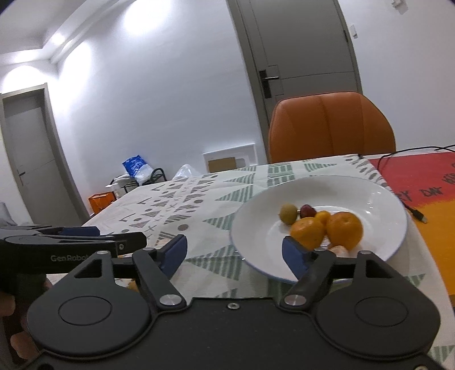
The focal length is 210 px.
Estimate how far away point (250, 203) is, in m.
0.29
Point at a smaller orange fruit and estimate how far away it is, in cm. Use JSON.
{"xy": [308, 231], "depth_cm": 20.5}
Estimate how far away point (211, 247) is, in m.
0.28
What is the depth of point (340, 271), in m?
0.08
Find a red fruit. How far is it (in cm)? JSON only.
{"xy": [307, 211], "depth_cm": 25.7}
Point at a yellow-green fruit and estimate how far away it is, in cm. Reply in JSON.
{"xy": [288, 212], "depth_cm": 26.7}
